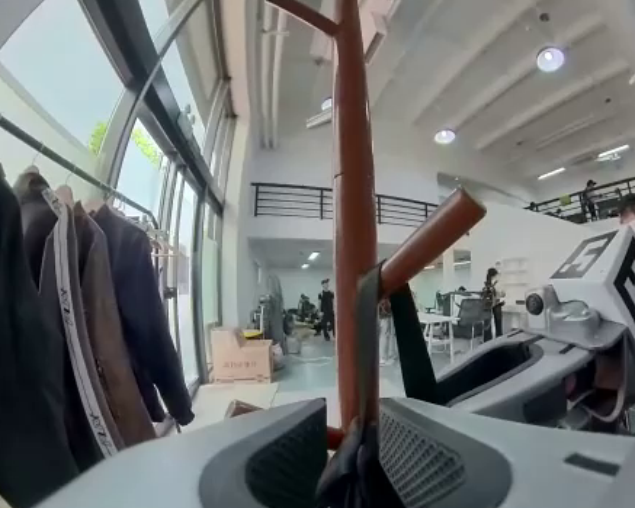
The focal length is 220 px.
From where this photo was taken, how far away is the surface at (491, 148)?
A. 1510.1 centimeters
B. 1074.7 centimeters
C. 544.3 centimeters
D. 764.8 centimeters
C
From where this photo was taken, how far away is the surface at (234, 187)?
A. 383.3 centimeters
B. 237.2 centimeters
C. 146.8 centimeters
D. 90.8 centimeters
A
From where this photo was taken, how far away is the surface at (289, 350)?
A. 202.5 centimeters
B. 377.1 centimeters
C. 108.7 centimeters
B
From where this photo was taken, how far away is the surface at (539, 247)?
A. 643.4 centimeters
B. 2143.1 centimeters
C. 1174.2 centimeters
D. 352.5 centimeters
D
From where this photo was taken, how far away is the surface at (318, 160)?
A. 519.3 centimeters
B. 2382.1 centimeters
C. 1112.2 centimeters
A
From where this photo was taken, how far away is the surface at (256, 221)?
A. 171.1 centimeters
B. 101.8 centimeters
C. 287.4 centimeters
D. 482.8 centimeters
D
